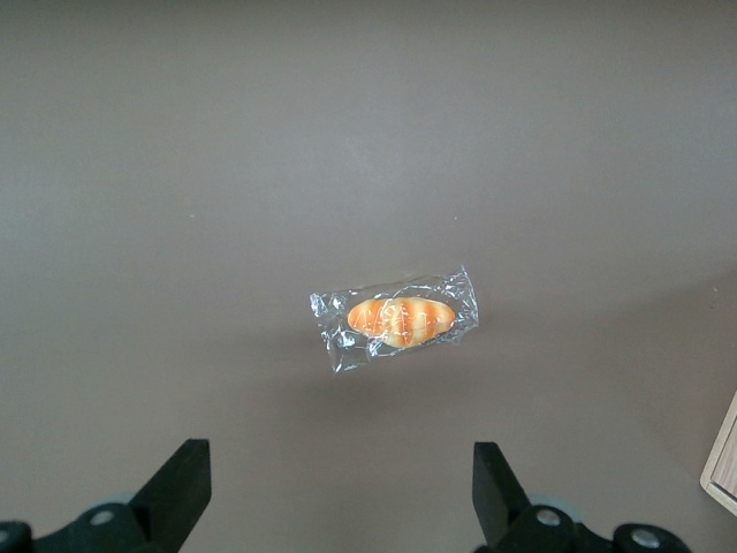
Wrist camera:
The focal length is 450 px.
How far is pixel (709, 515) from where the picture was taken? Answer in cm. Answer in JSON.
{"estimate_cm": 60.2}

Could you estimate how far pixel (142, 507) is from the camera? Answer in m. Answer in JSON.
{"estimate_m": 0.112}

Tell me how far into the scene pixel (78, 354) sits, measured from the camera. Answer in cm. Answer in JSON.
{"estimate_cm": 58.0}

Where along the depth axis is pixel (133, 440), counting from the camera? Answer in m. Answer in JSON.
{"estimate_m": 0.593}

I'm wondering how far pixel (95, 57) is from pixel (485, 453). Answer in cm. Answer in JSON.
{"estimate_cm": 62.9}

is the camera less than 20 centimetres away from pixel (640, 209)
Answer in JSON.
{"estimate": false}

